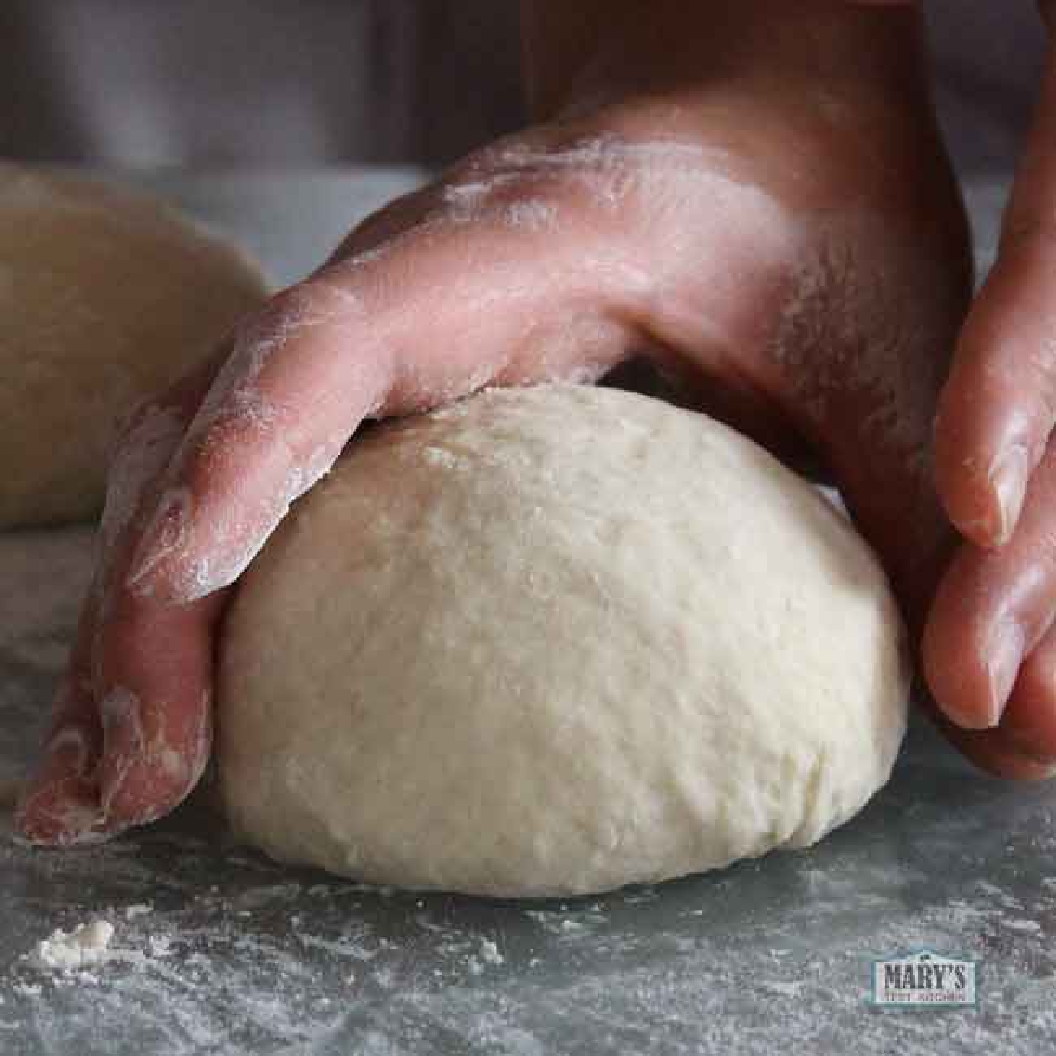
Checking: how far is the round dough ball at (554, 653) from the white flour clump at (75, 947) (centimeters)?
Around 7.6 centimeters
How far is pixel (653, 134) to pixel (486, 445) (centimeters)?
Around 7.2 centimeters
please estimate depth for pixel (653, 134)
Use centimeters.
Around 45.0 centimeters
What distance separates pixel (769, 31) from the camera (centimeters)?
Around 48.2 centimeters
